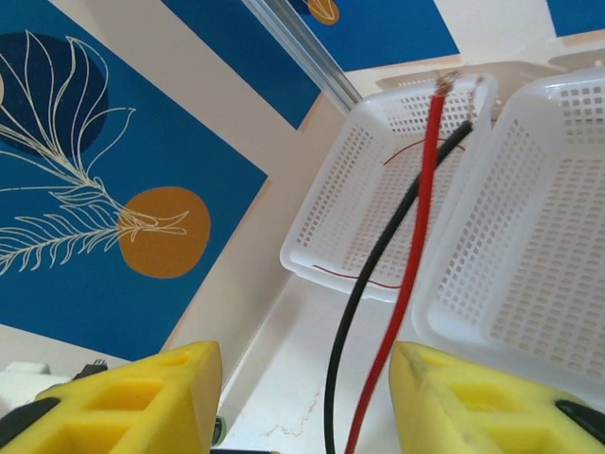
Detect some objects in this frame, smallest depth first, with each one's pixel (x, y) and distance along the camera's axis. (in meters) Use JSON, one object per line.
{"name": "white plastic basket", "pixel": [513, 280], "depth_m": 0.449}
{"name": "white plastic basket", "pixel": [355, 191], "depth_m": 0.681}

